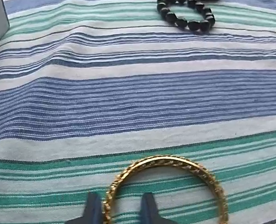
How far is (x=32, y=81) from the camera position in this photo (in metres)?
0.174

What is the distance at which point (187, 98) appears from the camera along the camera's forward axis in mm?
178

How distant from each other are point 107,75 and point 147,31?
0.252 feet

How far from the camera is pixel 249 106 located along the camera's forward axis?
0.581 ft

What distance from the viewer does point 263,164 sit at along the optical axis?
0.472 feet

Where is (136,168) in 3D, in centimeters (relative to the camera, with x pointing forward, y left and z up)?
(13.6, 0.1, -3.2)

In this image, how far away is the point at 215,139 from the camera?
0.155 m

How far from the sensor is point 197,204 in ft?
0.411

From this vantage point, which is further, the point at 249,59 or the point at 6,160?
the point at 249,59

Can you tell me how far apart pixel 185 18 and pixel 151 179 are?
197 millimetres

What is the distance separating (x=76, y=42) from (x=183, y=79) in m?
0.100

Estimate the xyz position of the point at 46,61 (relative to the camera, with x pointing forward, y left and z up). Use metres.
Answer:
(0.193, 0.077, 0.044)

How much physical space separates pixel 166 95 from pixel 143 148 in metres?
0.049

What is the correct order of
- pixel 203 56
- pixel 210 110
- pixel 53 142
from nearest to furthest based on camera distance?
pixel 53 142
pixel 210 110
pixel 203 56

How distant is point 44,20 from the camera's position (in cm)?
24.7

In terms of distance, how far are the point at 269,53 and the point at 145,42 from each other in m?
0.134

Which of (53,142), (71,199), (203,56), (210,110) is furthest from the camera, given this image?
(203,56)

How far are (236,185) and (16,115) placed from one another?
0.150 metres

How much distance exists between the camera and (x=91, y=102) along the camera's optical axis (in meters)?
0.169

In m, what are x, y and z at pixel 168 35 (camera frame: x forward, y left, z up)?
(0.232, -0.031, 0.075)

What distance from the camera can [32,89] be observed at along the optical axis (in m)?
0.168

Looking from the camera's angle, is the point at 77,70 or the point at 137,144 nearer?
the point at 137,144

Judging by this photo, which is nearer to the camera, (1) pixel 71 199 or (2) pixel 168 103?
(1) pixel 71 199
